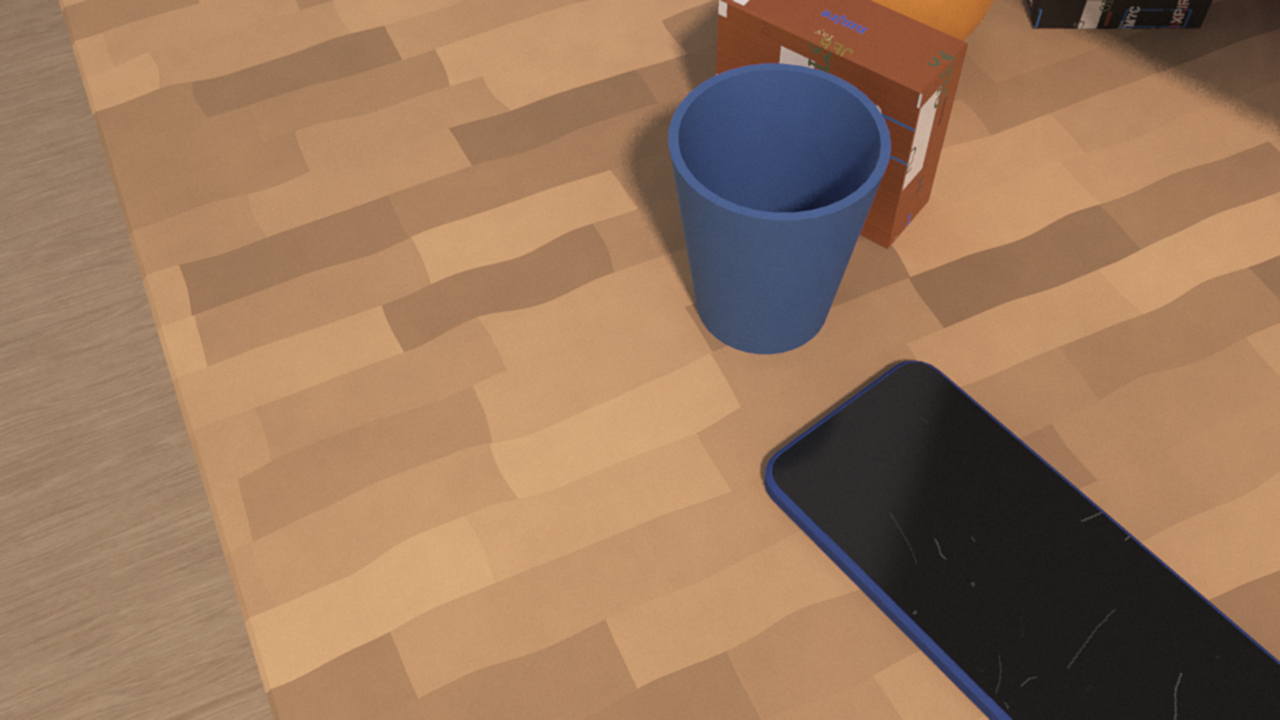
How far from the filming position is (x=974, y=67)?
0.511 m

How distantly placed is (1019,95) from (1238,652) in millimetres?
241

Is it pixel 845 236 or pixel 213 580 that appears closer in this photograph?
pixel 845 236

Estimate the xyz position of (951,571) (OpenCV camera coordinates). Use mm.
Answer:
(93, 63, 370)

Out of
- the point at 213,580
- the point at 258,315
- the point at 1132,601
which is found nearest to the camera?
the point at 1132,601

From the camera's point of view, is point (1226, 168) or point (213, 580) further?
point (213, 580)

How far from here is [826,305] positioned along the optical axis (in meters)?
0.415

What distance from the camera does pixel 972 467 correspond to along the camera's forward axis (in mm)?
391

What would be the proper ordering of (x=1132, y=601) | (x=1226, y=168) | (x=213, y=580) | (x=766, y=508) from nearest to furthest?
(x=1132, y=601), (x=766, y=508), (x=1226, y=168), (x=213, y=580)

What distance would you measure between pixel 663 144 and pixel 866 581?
0.656 feet

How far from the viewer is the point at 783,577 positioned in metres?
0.379

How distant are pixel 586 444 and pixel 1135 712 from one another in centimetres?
18.1

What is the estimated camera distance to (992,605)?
1.192ft

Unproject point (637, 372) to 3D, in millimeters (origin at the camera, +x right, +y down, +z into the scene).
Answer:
(-1, 4, 424)

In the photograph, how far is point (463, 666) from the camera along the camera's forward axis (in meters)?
0.364

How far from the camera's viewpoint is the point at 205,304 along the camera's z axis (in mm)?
445

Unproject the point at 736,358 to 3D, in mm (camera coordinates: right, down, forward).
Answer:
(33, -1, 427)

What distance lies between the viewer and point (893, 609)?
1.195ft

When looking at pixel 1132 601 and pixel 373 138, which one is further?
pixel 373 138

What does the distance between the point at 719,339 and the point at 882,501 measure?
0.084 metres

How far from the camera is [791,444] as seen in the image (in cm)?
39.7

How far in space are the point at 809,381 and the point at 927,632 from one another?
0.321 ft

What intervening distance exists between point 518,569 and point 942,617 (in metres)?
0.127
